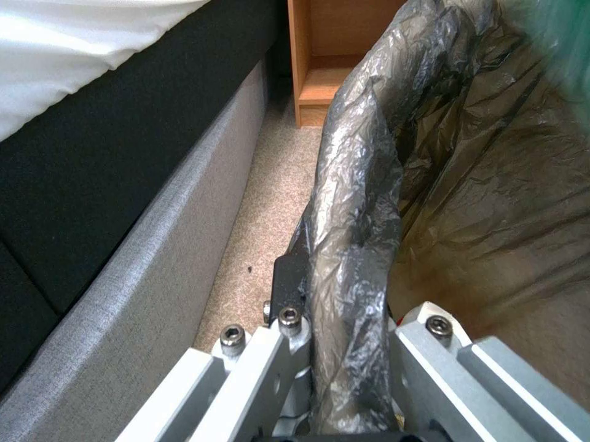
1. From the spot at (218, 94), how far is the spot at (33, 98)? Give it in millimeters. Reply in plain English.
About 289 millimeters, straight-line.
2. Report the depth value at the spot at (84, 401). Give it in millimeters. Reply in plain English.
Approximately 288 millimeters.
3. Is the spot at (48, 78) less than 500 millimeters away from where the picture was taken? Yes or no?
yes
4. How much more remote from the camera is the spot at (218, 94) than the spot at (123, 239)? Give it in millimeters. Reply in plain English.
Roughly 153 millimeters.
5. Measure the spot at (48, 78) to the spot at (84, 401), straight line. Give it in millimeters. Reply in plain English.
Around 227 millimeters.
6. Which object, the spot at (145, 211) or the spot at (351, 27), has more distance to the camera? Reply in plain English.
The more distant is the spot at (351, 27).
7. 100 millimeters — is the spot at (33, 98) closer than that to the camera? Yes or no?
no
